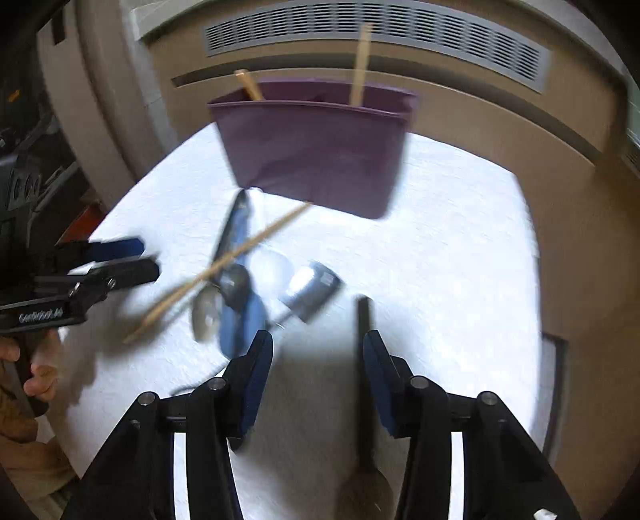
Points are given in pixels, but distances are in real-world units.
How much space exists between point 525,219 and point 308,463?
13.15 inches

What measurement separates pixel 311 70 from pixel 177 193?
0.952ft

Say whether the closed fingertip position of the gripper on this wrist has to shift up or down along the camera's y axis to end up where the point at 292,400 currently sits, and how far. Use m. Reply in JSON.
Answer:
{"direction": "down", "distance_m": 0.045}

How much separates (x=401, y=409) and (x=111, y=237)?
0.356 m

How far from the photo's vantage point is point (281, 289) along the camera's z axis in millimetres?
185

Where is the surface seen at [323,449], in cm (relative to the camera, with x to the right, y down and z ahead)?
(0.3, 10.7, 12.1)

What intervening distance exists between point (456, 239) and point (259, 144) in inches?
7.93

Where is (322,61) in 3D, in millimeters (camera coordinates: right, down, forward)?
(6, -341, 291)

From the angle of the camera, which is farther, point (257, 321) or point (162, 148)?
point (162, 148)

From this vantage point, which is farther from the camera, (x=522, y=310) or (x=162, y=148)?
(x=162, y=148)

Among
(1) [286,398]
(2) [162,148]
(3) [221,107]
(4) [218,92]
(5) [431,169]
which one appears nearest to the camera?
(1) [286,398]

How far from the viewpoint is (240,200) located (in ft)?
0.791

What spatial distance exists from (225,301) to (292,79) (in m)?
0.233

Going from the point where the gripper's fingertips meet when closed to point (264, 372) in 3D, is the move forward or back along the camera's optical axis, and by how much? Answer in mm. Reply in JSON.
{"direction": "back", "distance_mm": 31}

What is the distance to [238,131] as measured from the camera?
0.632 feet

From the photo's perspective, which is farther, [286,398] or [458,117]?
[458,117]

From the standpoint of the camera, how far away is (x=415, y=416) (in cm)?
6.5

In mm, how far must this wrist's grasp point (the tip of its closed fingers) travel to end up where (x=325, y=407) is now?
49

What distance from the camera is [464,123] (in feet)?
0.900

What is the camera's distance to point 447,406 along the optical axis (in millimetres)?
61

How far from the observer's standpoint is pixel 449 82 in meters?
0.241

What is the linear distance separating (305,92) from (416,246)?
19.1 centimetres

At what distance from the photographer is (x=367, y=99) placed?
0.619ft

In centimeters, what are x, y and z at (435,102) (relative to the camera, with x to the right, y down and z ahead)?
(17.3, -25.3, 27.2)

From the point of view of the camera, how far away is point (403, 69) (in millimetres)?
256

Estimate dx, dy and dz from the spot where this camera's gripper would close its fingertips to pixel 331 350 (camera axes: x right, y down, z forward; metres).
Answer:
(0.008, 0.016, 0.028)

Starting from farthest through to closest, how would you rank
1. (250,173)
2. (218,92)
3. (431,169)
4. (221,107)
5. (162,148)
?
(162,148), (218,92), (431,169), (250,173), (221,107)
